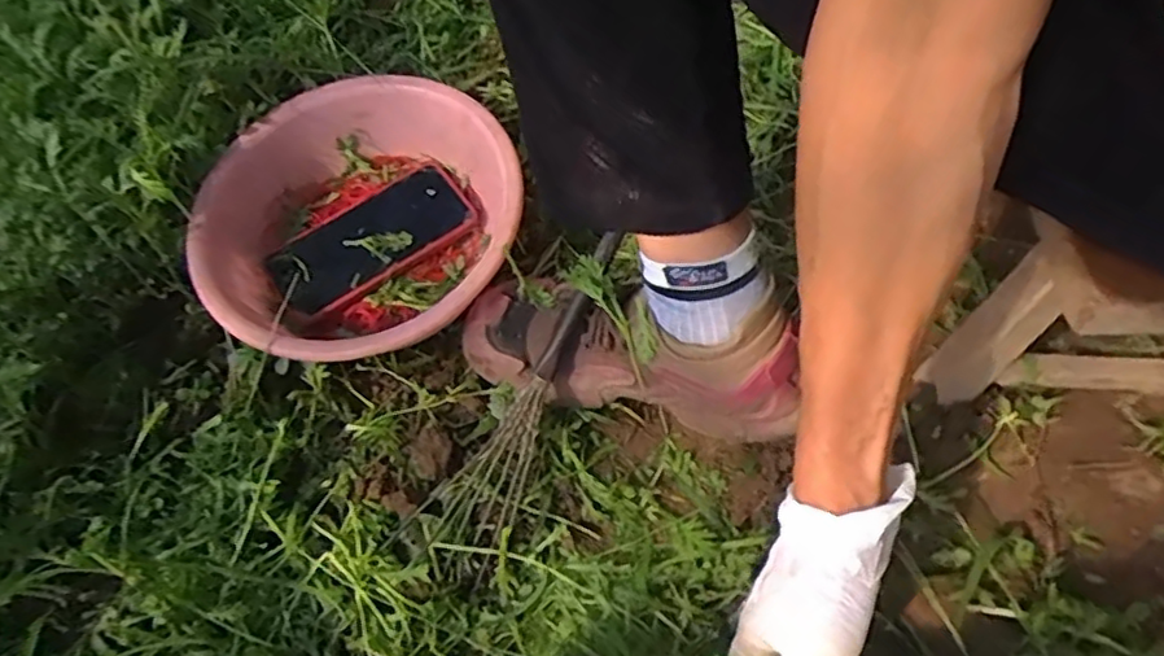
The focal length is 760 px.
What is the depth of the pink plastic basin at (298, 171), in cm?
60.2
